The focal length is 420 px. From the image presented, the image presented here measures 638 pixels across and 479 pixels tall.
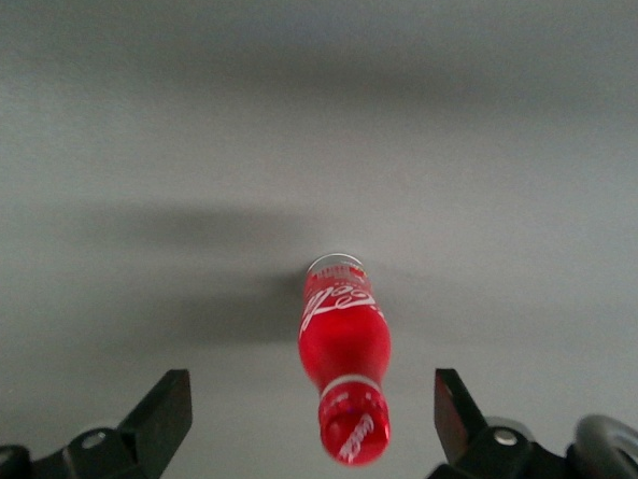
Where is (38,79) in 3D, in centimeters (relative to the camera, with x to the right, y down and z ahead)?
(-19.2, -11.0, 28.6)

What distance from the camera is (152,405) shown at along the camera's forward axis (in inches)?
4.59

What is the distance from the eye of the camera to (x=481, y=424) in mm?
103

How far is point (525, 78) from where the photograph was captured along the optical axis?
29.0 centimetres

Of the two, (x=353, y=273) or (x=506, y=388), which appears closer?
(x=353, y=273)

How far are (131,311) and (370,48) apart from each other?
26.1 centimetres

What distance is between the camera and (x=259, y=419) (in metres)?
0.339

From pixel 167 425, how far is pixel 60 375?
0.264 m

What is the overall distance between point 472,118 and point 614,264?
16.5 cm

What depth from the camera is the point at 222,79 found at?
0.946 feet

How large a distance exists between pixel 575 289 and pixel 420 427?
0.556 feet

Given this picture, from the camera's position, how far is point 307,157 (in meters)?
0.300

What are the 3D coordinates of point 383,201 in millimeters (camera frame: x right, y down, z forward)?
(48, -28, 307)

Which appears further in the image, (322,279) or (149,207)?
(149,207)

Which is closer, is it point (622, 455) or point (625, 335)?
point (622, 455)

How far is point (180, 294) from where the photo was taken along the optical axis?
1.043ft

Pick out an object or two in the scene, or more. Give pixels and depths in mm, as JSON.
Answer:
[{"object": "upright coke bottle", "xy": [345, 356], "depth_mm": 181}]

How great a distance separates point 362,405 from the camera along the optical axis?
151mm
